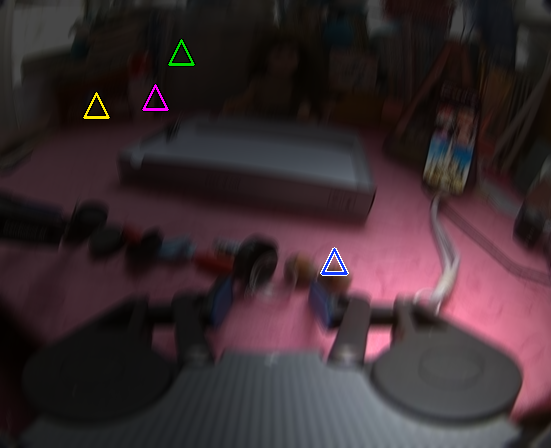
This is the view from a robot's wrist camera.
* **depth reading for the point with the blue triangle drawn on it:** 20 centimetres
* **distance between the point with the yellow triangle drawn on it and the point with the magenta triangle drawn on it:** 23 centimetres
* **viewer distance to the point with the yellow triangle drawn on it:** 59 centimetres
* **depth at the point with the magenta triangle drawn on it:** 58 centimetres
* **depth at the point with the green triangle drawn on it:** 53 centimetres
